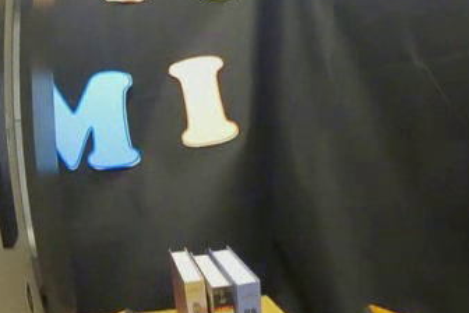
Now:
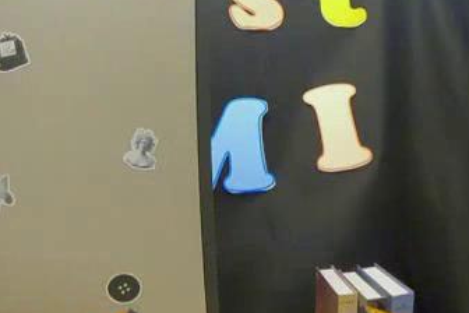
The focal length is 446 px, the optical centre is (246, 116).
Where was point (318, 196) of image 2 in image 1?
[184, 172]
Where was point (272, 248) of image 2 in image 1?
[138, 226]
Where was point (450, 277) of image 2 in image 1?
[321, 256]
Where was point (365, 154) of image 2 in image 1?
[231, 129]
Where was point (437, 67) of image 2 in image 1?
[307, 42]
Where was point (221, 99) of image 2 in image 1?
[84, 73]
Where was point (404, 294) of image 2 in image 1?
[251, 281]
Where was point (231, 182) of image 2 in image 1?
[95, 158]
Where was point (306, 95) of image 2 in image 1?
[171, 69]
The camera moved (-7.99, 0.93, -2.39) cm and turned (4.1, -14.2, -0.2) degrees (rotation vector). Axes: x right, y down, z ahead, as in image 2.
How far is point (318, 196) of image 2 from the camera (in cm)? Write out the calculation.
Same point in image 1: (184, 172)
Lens distortion: too large to triangulate
Depth by eye ≈ 124.4 cm
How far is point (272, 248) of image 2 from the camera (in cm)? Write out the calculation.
Same point in image 1: (138, 226)
Lens distortion: too large to triangulate
Depth by eye ≈ 118.5 cm
